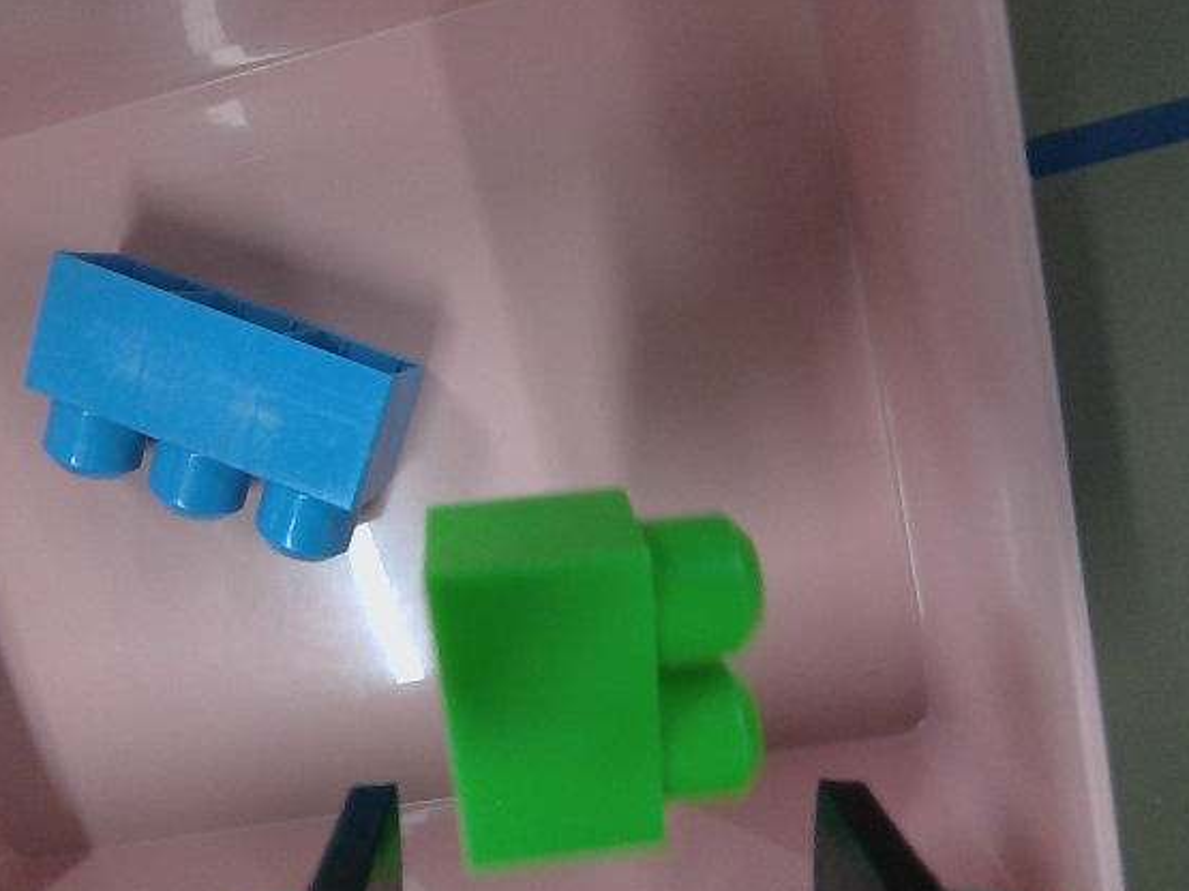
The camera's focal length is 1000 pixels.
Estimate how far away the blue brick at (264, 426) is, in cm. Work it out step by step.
True size ≈ 9.8 cm
Edge pixels: (34, 342), (390, 472)
Apparent size = sqrt((390 - 34)^2 + (472 - 342)^2) = 379 px
Depth = focal length * true size / apparent size = 1000 * 9.8 / 379 = 25.9 cm
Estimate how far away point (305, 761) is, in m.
0.313
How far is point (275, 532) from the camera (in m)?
0.266
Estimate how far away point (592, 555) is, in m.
0.164
